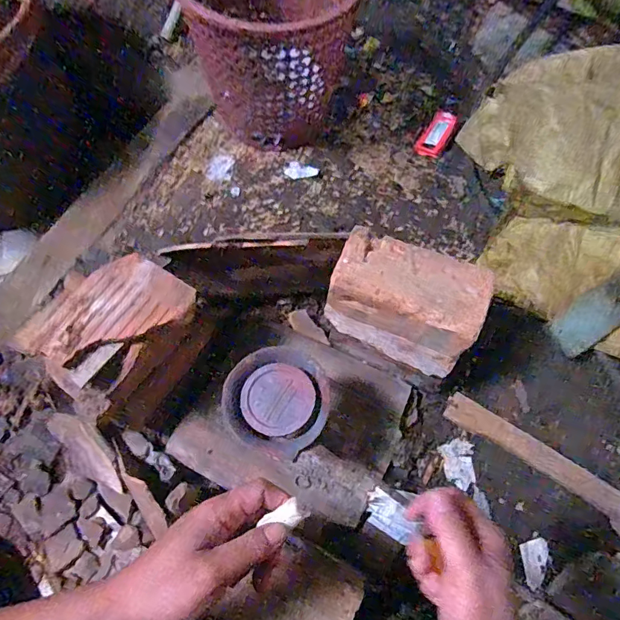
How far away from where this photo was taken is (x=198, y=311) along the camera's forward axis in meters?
0.70

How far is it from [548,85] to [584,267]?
306mm

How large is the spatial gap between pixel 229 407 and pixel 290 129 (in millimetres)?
539

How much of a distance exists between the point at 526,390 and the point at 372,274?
34.1 cm

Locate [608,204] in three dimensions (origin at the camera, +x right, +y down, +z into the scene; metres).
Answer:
(0.484, -0.164, 0.747)

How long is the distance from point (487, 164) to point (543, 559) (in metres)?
0.67

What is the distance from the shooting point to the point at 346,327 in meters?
0.66

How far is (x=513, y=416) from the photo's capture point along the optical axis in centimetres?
68.3

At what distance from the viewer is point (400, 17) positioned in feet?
3.47

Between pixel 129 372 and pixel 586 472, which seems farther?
pixel 586 472

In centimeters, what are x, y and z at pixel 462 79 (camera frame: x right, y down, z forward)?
(30.6, -45.0, 96.2)

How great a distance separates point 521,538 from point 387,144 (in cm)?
74.0

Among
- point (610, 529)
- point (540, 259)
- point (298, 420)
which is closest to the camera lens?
point (298, 420)

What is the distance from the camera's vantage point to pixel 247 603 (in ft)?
1.36

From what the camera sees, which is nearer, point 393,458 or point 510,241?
point 393,458

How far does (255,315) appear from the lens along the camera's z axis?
0.74m

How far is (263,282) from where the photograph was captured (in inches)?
29.09

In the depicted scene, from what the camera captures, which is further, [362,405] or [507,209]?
[507,209]

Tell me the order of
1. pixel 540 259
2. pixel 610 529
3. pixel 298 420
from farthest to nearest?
pixel 540 259 → pixel 610 529 → pixel 298 420

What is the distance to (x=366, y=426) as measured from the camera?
0.66 metres

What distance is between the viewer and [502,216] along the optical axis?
0.78 meters

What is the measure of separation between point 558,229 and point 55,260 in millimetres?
862

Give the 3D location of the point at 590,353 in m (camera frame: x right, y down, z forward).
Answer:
(0.446, 0.073, 0.702)
